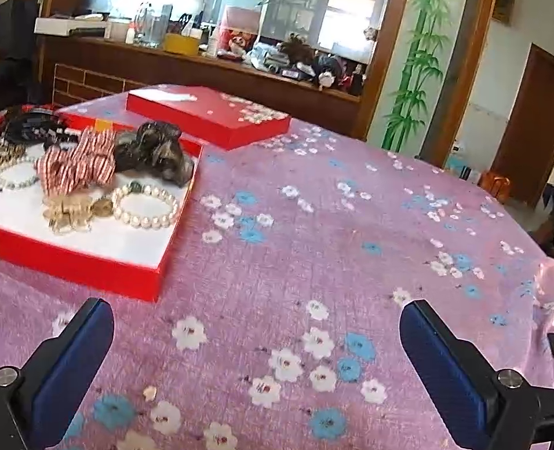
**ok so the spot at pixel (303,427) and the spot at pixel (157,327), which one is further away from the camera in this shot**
the spot at pixel (157,327)

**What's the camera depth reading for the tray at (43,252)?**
19.9 centimeters

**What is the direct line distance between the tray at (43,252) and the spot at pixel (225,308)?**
13.2 centimeters

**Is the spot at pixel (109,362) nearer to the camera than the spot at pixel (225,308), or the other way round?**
the spot at pixel (109,362)

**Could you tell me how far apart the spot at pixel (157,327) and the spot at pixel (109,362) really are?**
4.2 centimeters

